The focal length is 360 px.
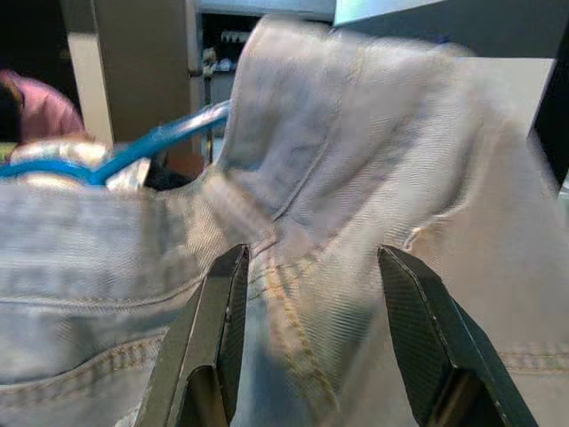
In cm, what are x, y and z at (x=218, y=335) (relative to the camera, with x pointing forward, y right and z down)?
(7.0, -1.3, 2.5)

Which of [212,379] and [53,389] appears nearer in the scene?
[212,379]

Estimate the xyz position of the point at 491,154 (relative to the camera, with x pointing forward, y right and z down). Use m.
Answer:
(0.112, 0.065, -0.017)

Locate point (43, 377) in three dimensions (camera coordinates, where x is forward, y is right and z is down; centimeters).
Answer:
(11.3, -7.7, 5.5)

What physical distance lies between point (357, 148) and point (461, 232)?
0.140 feet

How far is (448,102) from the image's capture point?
0.111m

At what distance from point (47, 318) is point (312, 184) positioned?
9.5cm

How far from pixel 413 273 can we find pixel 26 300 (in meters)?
0.113

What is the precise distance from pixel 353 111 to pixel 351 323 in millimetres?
67

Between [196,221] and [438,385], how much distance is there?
0.094m

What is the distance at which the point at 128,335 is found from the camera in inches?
4.27

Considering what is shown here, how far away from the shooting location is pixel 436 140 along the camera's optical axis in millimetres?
110

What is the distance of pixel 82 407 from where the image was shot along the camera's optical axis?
0.350 ft

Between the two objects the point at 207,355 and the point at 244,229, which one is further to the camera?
the point at 244,229

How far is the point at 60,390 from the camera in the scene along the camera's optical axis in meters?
0.113

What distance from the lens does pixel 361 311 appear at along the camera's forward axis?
0.363 feet

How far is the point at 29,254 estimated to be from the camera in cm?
11.1

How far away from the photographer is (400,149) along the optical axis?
0.114 meters

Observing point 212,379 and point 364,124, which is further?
point 364,124

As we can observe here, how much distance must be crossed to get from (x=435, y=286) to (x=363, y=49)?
0.075 metres

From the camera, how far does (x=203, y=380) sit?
0.067m
